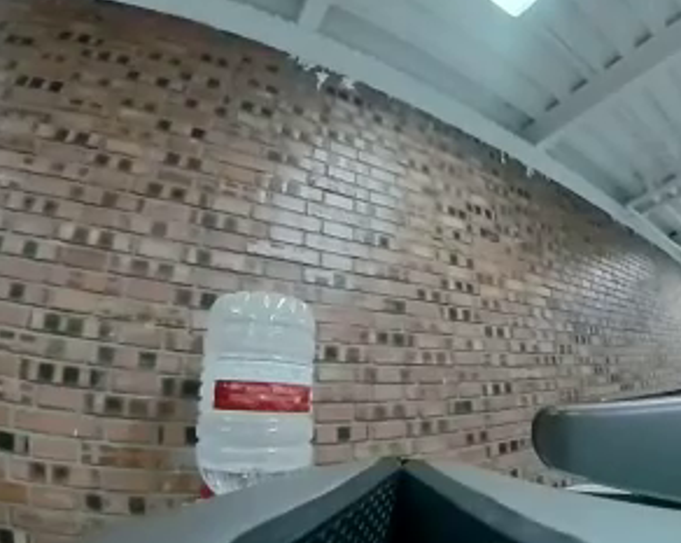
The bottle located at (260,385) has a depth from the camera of 67cm.
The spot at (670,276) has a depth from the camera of 282cm.
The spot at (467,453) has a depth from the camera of 116cm.
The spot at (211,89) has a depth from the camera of 120cm.
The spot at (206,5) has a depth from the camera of 132cm.
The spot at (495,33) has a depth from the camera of 162cm.
